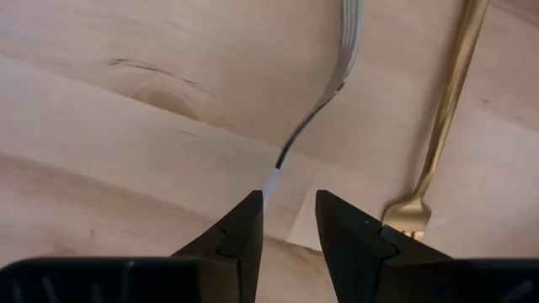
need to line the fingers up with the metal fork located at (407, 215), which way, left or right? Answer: Right
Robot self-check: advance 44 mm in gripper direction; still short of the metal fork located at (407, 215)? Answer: No
